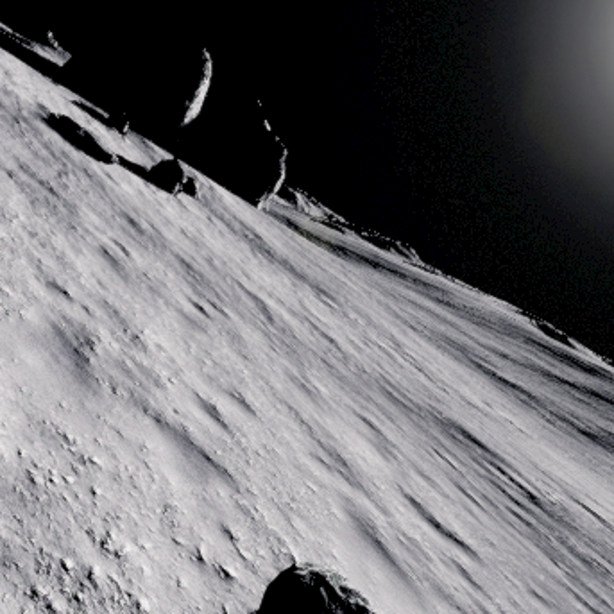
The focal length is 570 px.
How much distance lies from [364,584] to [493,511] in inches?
292

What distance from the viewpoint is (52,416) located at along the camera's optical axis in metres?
4.40

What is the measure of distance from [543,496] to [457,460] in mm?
4137

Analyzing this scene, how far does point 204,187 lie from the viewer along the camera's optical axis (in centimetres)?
3456

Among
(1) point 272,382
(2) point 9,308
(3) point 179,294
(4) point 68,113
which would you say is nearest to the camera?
(2) point 9,308

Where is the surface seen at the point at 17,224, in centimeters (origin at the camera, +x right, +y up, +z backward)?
(-408, 116, -742)

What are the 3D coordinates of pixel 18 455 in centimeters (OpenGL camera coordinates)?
(-201, -104, -373)

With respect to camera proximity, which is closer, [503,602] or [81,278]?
[81,278]

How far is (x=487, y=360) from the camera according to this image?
43.5 m

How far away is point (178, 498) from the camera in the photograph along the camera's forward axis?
475 cm

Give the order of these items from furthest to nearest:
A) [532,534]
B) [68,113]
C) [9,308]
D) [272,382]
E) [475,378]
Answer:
[475,378] → [68,113] → [532,534] → [272,382] → [9,308]

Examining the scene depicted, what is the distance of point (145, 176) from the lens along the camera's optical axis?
2192 cm

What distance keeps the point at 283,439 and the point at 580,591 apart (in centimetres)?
707

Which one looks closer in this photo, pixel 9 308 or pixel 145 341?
pixel 9 308

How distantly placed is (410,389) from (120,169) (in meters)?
12.3

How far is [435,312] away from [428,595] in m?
50.7

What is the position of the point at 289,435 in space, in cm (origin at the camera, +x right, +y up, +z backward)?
(-31, -177, -807)

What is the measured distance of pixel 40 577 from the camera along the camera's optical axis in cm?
306

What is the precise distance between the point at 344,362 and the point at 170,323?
852cm

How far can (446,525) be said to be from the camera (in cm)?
961

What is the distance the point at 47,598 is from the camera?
9.80ft

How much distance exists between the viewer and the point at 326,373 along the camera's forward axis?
13.6 metres

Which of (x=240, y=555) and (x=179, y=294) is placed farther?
(x=179, y=294)
